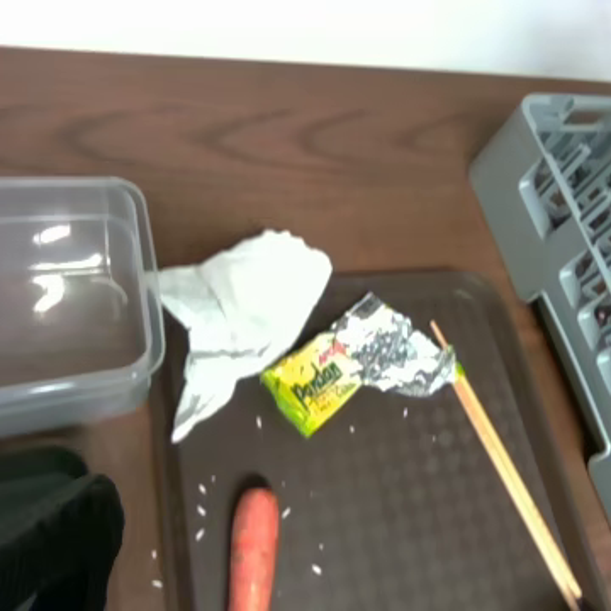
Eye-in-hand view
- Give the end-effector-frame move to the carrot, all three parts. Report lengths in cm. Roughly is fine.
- left by 8 centimetres, down by 21 centimetres and forward by 17 centimetres
